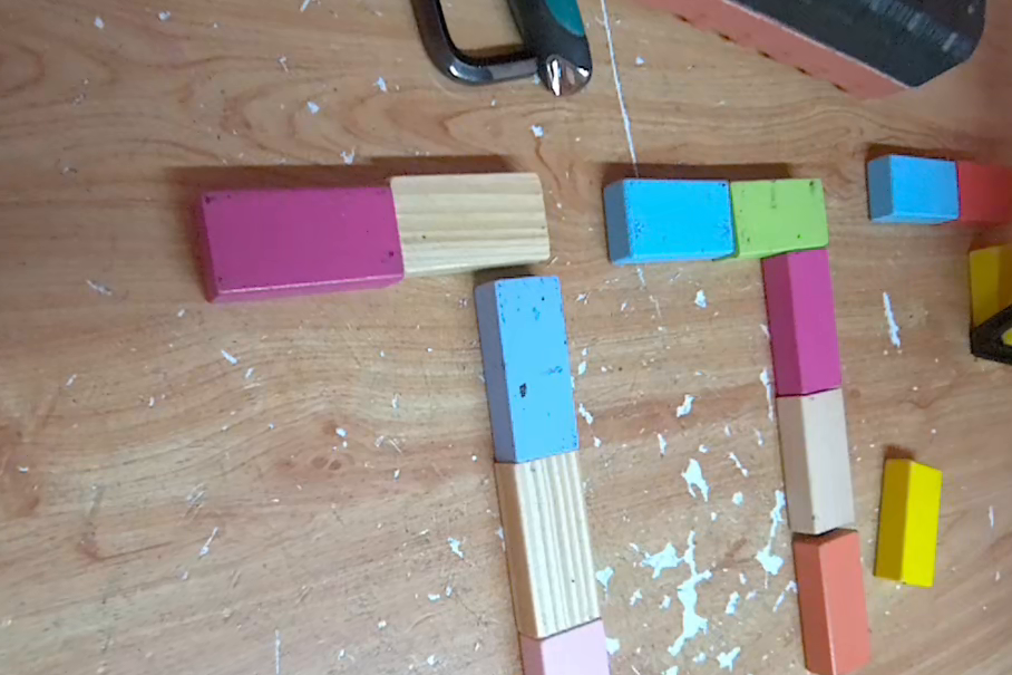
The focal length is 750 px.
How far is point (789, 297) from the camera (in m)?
0.334
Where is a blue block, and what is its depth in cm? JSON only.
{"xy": [515, 304], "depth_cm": 26.2}
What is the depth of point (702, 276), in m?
0.325
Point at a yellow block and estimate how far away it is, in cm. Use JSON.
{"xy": [908, 531], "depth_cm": 37.4}
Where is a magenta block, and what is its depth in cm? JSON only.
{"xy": [284, 243], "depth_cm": 22.3}
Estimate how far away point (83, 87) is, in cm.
21.0
